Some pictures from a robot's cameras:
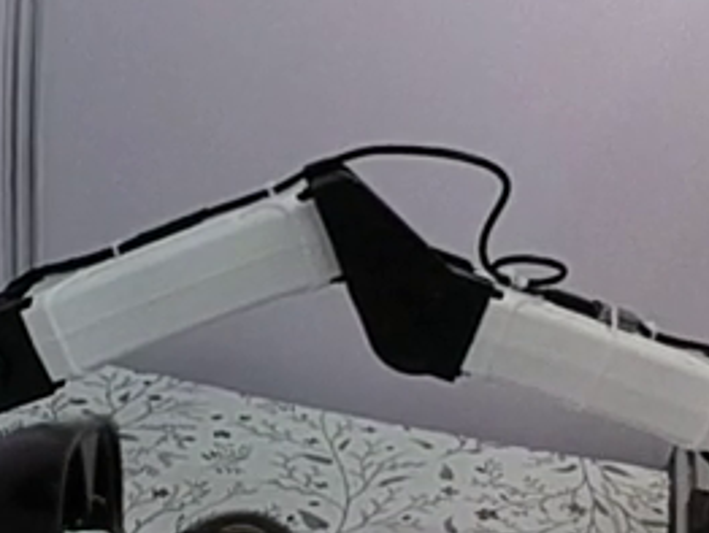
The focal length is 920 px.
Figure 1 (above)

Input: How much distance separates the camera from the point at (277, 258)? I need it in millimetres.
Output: ~516 mm
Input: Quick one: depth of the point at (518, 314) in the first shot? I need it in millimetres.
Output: ~531 mm
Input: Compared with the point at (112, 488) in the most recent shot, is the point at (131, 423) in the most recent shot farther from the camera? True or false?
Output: True
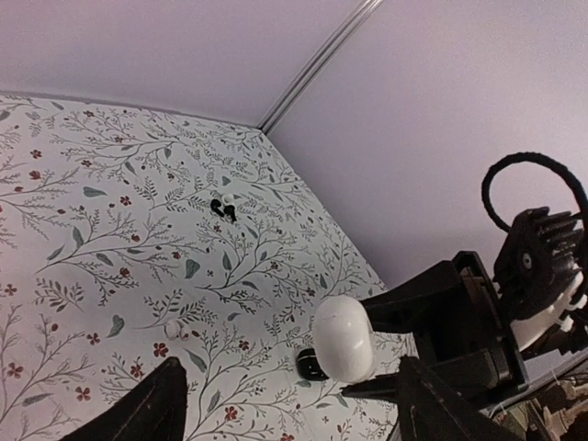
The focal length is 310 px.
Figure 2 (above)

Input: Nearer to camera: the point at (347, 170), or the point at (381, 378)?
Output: The point at (381, 378)
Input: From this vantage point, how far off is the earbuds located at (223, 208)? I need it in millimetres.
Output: ~500 mm
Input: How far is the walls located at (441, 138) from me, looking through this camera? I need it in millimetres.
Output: ~650 mm
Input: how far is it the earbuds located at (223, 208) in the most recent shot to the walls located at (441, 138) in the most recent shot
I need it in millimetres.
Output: ~506 mm
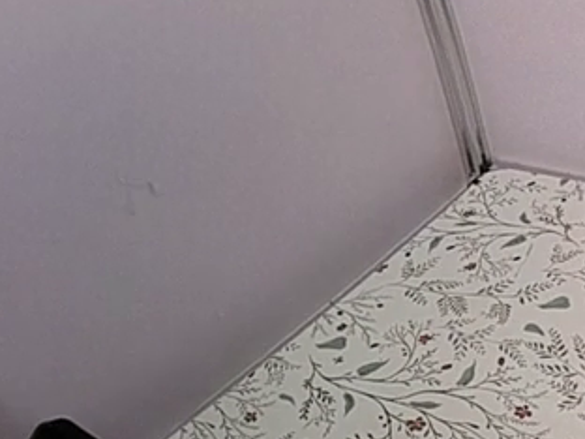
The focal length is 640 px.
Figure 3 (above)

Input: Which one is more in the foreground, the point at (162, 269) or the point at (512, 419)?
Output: The point at (512, 419)
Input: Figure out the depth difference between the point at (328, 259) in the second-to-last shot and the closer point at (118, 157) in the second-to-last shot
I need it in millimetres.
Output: ~200 mm
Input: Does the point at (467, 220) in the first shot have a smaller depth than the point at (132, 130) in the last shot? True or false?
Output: False
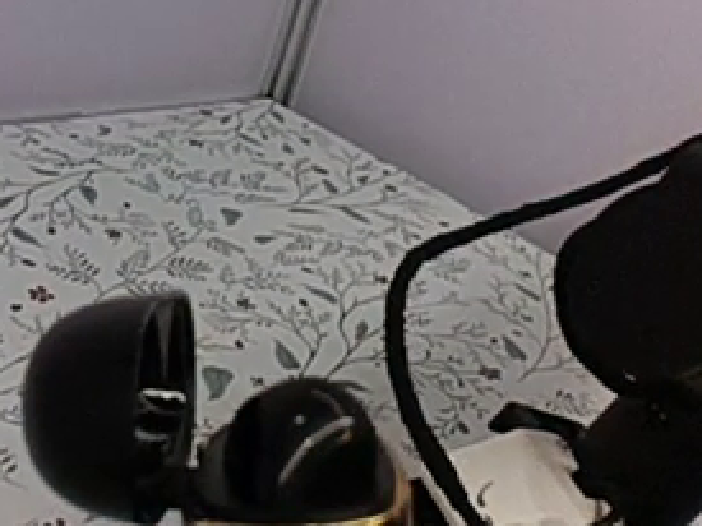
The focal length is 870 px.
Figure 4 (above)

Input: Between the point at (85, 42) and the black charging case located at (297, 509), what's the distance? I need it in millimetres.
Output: ~779 mm
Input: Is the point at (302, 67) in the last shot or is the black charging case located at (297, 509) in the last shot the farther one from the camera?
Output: The point at (302, 67) in the last shot
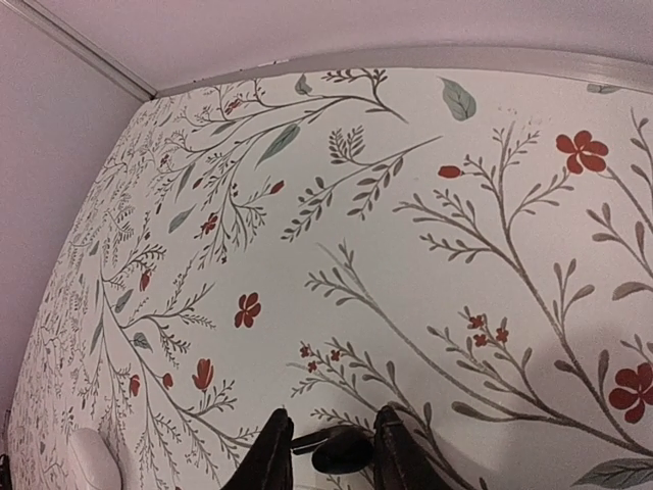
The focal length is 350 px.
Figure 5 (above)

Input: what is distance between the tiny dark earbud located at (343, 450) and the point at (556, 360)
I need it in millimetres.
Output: ~66 mm
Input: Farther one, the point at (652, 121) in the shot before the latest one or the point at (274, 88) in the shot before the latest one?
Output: The point at (274, 88) in the shot before the latest one
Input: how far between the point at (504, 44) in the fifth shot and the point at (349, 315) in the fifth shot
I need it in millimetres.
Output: ~143 mm
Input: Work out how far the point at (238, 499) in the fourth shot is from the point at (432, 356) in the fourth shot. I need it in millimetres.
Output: ~543 mm
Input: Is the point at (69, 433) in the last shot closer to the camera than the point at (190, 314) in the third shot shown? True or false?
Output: True
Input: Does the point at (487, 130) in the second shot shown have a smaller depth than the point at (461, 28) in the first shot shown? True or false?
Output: True
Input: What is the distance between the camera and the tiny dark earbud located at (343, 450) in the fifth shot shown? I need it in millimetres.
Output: ~92 mm
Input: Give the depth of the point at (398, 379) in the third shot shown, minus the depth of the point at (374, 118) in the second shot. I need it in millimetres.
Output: -171 mm
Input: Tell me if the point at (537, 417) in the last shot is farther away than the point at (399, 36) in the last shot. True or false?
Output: False
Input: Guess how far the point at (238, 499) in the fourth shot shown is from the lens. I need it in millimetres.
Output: ~77 mm
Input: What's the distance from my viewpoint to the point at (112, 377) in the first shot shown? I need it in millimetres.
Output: ~908 mm
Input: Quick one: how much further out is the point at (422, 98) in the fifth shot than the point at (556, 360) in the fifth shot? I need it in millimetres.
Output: ~65 mm
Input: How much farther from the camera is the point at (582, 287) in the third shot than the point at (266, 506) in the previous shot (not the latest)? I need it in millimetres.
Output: 500 mm
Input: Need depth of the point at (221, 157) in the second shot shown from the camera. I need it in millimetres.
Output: ~608 mm
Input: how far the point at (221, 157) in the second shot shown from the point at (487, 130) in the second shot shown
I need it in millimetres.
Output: ~581 mm
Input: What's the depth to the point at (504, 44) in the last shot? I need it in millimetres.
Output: ~133 mm
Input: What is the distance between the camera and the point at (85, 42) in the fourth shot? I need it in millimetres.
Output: ~778 mm
